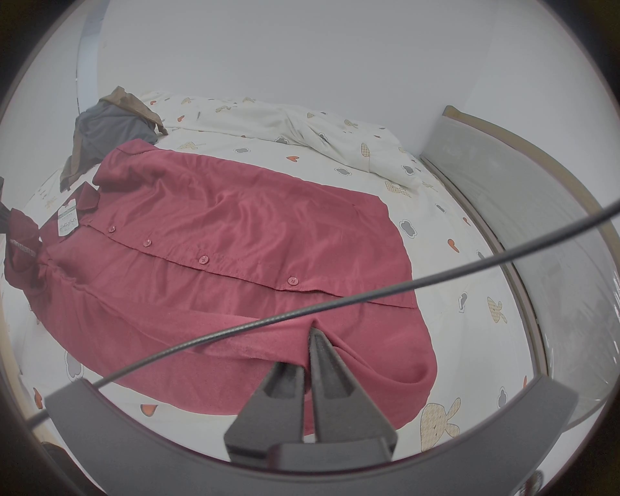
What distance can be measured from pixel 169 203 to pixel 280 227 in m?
0.194

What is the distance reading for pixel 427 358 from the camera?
0.132 m

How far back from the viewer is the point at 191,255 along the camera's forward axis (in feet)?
0.571

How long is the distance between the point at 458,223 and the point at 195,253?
0.652m

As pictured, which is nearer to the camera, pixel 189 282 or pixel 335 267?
pixel 189 282

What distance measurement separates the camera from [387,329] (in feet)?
0.529

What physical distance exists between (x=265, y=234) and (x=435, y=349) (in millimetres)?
267

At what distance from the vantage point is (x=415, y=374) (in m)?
0.121

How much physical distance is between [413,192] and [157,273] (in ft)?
2.015

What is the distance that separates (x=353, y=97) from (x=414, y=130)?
0.437 meters

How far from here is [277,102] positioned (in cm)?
75.1

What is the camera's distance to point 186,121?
523 mm

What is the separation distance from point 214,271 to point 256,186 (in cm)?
17.5

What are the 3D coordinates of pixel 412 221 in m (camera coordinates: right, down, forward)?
(0.230, -0.061, 0.337)

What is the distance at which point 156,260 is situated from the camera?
158 millimetres

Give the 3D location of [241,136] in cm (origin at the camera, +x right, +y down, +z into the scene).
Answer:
(-23.4, -38.2, 47.9)

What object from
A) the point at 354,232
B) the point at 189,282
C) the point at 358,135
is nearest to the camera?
the point at 189,282

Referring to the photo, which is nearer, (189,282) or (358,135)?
(189,282)

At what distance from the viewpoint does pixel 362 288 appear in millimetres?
189

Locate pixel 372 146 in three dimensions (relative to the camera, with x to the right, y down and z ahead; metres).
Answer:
(0.199, -0.320, 0.459)

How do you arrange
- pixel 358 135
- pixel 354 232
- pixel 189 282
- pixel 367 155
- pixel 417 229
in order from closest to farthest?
pixel 189 282, pixel 354 232, pixel 417 229, pixel 367 155, pixel 358 135

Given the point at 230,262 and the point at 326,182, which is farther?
the point at 326,182

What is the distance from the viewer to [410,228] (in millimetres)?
316
